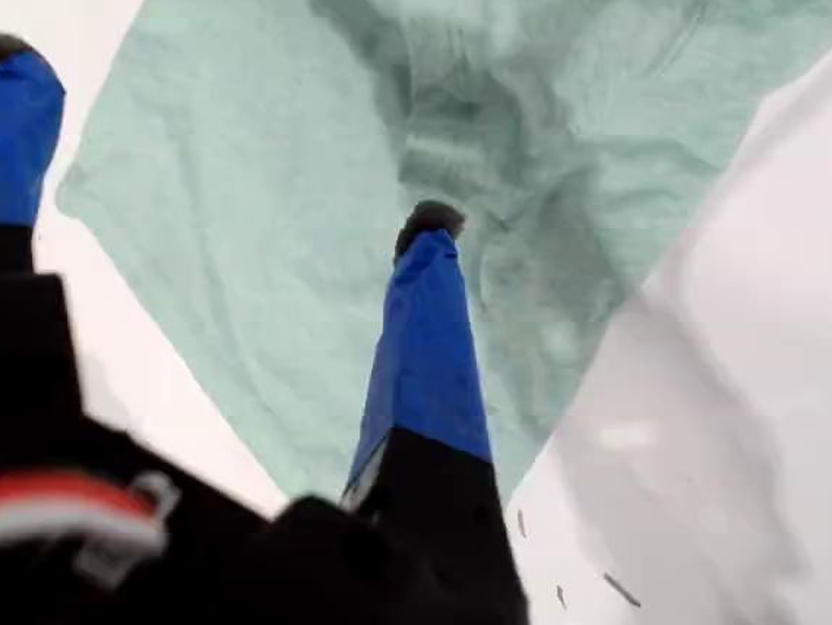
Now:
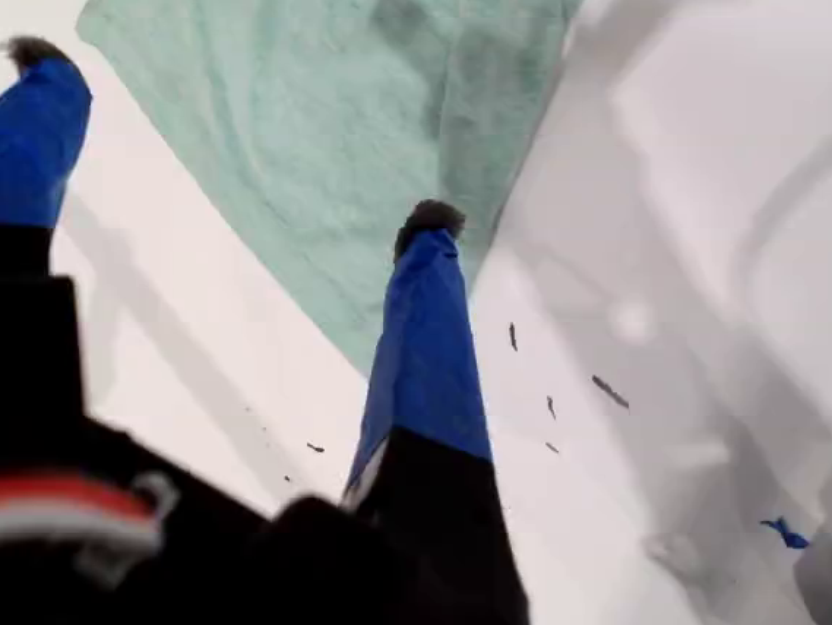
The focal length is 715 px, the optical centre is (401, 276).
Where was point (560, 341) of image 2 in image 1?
[572, 538]
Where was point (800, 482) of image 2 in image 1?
out of view
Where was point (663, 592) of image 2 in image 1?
out of view
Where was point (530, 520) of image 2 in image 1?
out of view
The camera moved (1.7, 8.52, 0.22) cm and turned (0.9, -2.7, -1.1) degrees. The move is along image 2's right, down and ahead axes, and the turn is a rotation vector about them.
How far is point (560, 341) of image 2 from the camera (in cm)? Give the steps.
In image 1: (572, 538)
Lens distortion: small
With the camera's turn undone = (572, 538) rotated by (-0.9, 2.7, 1.1) degrees = (604, 558)
Shift in y = 558 - 341 = 217 px
Pixels from centre = 558 - 276 = 282 px
Depth = (focal length · move down - pixels from centre · move ahead) / shift = (715 · 8.52 - 282 · 0.22) / 217 = (6091.8 - 62.04) / 217 = 6029.76 / 217 = 27.8 cm
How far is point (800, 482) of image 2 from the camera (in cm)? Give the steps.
In image 1: out of view, so can't triangulate
Estimated depth ≈ 25.5 cm
